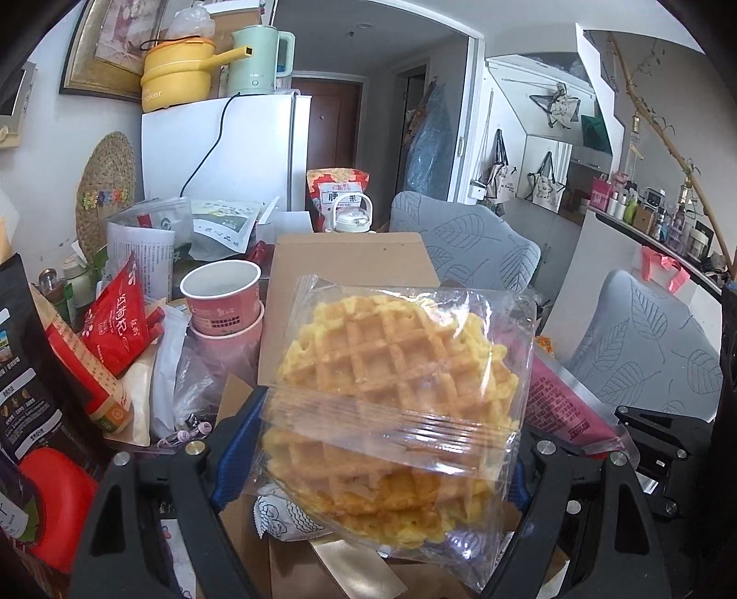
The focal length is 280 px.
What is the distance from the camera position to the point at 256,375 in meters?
0.268

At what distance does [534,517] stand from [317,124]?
3.824 meters

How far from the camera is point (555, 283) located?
5.503 ft

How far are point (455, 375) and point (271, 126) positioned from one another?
820 mm

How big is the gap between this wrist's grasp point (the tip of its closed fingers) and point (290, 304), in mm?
216

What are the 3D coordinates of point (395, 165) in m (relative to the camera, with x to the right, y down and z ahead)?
(0.289, -1.502, 2.615)

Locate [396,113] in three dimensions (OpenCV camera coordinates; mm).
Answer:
(300, -2041, 2385)

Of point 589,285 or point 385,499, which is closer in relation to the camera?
point 385,499

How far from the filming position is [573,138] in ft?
5.349

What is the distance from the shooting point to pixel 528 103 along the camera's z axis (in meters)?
1.421

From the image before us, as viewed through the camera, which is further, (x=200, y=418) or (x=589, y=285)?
(x=589, y=285)

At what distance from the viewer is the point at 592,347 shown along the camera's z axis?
0.474m

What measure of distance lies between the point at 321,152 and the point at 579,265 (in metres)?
3.158

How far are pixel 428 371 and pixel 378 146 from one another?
330.3 cm

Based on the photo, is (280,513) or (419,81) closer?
(280,513)

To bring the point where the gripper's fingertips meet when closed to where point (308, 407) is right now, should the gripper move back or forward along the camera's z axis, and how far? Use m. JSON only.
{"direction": "back", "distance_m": 0.052}

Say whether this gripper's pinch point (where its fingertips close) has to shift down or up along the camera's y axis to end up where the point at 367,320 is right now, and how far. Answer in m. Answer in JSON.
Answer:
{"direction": "up", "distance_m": 0.032}

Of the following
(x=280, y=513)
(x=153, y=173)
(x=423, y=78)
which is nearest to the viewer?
(x=280, y=513)

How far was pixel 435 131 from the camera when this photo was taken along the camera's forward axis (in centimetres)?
164.8

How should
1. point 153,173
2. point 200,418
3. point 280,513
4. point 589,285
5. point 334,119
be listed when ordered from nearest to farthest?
point 280,513
point 200,418
point 153,173
point 589,285
point 334,119

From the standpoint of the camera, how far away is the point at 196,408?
0.197 metres

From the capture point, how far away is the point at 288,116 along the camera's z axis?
0.632 meters

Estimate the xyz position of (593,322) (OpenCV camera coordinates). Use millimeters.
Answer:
(504, 23, 481)

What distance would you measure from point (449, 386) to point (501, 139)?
209.3 cm

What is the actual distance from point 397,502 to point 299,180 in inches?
33.42

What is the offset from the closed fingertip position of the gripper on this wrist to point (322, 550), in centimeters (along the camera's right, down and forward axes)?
(-3.6, 15.9, 3.6)

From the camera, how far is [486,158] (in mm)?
1576
